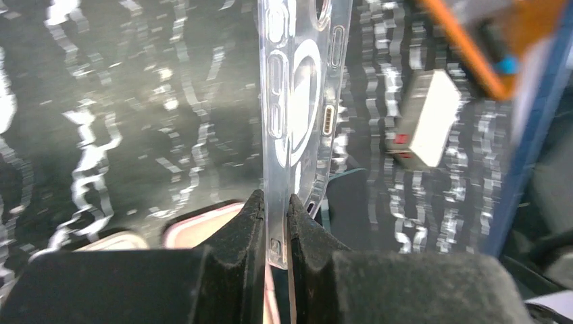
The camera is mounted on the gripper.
The camera's distance to pixel (182, 167) comes out to 22.2 centimetres.
The camera depth at pixel (181, 73) is 21.7 centimetres.
Comparing pixel (303, 218) and the empty case seen at (297, 101), the more distant object is the empty case seen at (297, 101).
As the crow flies, pixel (493, 79) to the empty case seen at (297, 101) is 47.2 centimetres.
Of pixel (217, 237) and pixel (493, 79), nearest the camera position is pixel (217, 237).
The camera's distance to pixel (451, 186) comes out to 45.4 centimetres.
As the crow flies, pixel (451, 186) to pixel (182, 167) is 41.4 centimetres.
The camera's distance to pixel (540, 24) comes out to 46.8 centimetres.
